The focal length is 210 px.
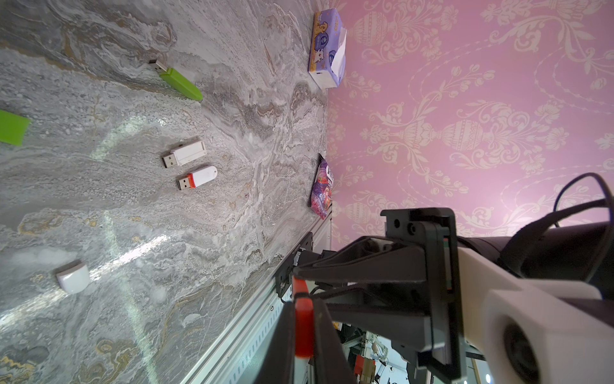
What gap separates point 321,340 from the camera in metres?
0.070

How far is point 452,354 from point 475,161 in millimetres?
652

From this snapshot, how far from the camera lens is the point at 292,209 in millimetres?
542

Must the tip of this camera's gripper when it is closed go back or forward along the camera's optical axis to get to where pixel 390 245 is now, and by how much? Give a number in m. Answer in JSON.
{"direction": "forward", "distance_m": 0.059}

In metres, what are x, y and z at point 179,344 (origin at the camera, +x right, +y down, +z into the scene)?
(-0.164, 0.191, 0.281)

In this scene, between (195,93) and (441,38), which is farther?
(441,38)

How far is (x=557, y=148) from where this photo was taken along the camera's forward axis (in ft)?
1.774

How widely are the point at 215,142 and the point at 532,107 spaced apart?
2.454 ft

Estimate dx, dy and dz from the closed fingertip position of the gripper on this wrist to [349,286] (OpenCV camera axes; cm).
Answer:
(3.1, 1.1, 5.1)

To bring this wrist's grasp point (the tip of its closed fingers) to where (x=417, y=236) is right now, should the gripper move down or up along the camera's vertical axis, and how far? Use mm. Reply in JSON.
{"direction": "up", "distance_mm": 21}

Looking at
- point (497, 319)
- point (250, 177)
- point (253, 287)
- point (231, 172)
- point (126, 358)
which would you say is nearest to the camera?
point (497, 319)

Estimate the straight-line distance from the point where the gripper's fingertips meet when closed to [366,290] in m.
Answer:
0.065

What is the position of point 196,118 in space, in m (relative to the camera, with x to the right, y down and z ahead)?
(-0.134, -0.081, 0.266)

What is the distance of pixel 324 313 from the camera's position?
3.27 inches

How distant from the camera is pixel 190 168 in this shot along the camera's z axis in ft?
0.875

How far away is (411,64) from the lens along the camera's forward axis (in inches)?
24.21

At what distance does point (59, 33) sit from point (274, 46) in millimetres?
302

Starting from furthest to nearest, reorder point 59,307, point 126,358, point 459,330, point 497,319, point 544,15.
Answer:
point 544,15 → point 126,358 → point 59,307 → point 459,330 → point 497,319

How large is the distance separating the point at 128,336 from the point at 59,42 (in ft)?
0.829

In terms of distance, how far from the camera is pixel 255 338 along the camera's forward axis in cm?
44.6

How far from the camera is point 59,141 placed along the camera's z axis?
6.40 inches

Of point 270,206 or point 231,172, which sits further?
point 270,206

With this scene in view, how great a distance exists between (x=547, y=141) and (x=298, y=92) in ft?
2.104

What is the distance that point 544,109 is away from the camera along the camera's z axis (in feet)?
1.740

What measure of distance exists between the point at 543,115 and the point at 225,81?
0.744 meters

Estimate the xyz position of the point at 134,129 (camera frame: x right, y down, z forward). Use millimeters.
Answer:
(-163, -53, 206)

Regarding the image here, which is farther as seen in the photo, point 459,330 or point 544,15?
point 544,15
